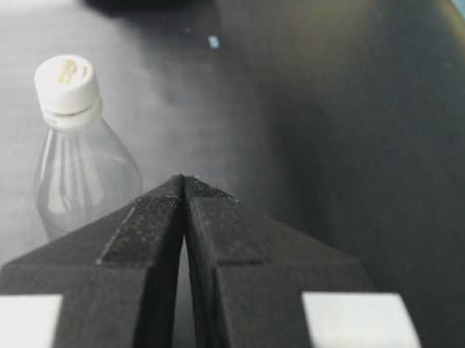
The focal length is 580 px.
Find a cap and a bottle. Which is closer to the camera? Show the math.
Cap: pixel (64, 79), depth ≈ 33.2 cm
Bottle: pixel (88, 176), depth ≈ 40.7 cm
Depths: 33.2 < 40.7
Closer to the camera: cap
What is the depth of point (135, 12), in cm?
72.6
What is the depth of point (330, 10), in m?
0.71
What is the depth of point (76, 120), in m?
0.35
